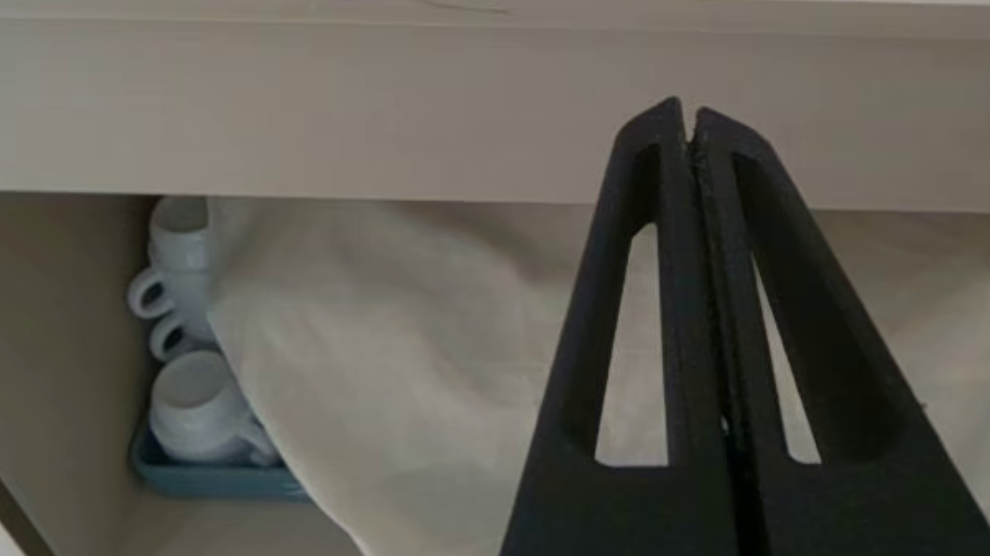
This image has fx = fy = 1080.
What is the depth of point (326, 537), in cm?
73.2
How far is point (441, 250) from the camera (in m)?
0.677
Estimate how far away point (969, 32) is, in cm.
35.4
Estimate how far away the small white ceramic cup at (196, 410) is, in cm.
72.9
